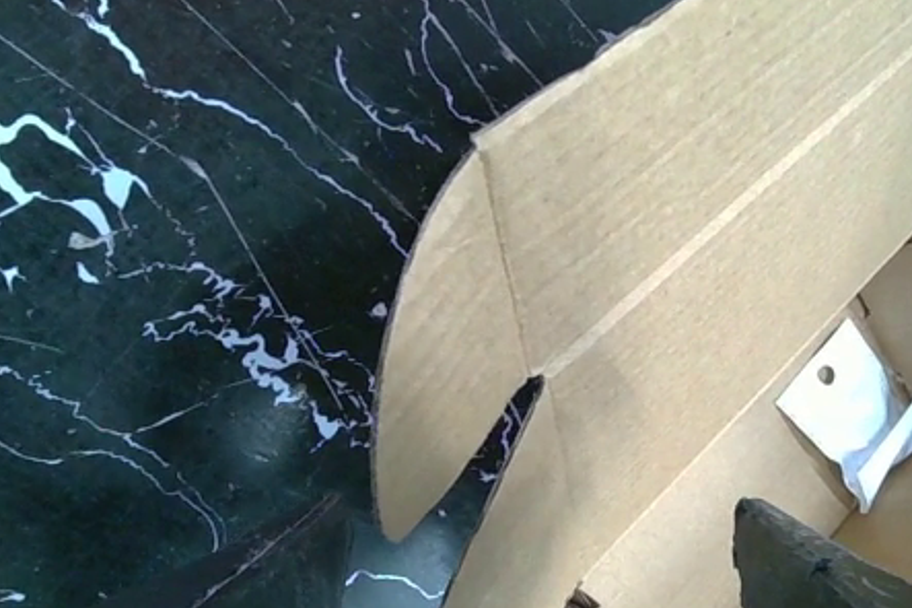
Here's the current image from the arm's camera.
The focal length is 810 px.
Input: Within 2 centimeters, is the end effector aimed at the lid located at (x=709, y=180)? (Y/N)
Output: N.
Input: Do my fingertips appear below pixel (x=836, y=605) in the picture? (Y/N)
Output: N.
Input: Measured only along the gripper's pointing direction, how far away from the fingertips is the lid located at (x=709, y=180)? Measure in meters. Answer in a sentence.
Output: In the pointing direction, the distance still to close between the jaws and the lid located at (x=709, y=180) is 0.039 meters.
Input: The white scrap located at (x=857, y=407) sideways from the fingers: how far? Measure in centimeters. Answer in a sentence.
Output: Laterally, the white scrap located at (x=857, y=407) lies away from the gripper tips by 12.3 centimeters right.
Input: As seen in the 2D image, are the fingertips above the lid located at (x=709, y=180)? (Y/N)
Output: N.
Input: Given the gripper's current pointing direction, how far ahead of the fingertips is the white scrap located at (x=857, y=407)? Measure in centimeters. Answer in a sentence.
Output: The along-axis distance from the fingertips to the white scrap located at (x=857, y=407) works out to 12.4 centimeters.
